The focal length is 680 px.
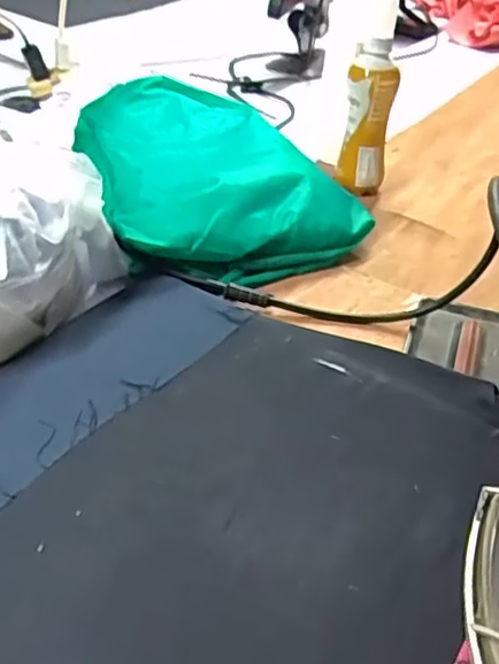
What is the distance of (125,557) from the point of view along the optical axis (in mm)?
418

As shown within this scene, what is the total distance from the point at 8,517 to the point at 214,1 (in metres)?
1.350

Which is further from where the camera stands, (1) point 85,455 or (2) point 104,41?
(2) point 104,41

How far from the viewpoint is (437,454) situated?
486mm

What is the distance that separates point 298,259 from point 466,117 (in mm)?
554

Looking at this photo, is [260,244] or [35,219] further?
[260,244]

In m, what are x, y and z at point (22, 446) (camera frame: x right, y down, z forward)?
(-0.162, 0.082, 0.485)

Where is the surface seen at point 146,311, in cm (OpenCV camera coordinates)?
(-9.0, -1.7, 59.9)

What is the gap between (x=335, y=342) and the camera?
57.5cm

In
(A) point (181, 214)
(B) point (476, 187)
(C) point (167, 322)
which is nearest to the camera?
(C) point (167, 322)

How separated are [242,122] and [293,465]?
47.4cm

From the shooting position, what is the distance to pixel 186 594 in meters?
0.396

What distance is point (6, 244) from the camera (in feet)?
1.666

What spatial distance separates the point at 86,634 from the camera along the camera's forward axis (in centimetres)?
38.0

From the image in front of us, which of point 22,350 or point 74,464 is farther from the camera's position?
point 22,350

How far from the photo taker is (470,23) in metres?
1.398

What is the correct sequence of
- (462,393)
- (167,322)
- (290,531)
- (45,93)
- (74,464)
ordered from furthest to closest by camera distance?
1. (45,93)
2. (167,322)
3. (462,393)
4. (74,464)
5. (290,531)

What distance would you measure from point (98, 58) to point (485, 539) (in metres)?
0.954

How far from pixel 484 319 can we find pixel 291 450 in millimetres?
272

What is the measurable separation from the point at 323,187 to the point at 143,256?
20.7cm

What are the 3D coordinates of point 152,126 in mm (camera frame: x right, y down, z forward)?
(-110, -232, 785)

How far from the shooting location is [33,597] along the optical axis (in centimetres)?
39.8

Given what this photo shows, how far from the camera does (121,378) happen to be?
538 millimetres
